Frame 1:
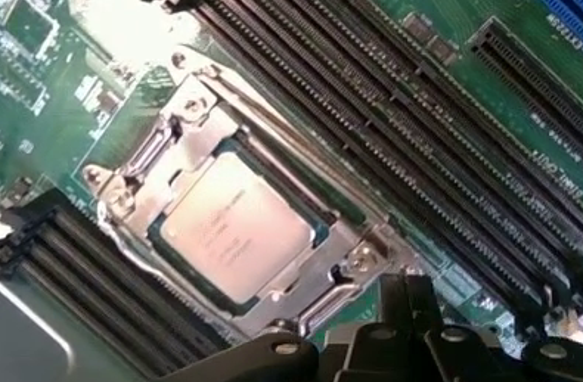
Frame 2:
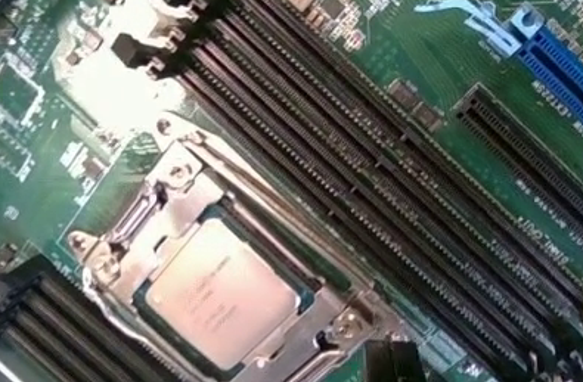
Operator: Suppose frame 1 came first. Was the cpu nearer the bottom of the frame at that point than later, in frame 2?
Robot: no
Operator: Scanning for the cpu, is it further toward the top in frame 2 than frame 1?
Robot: no
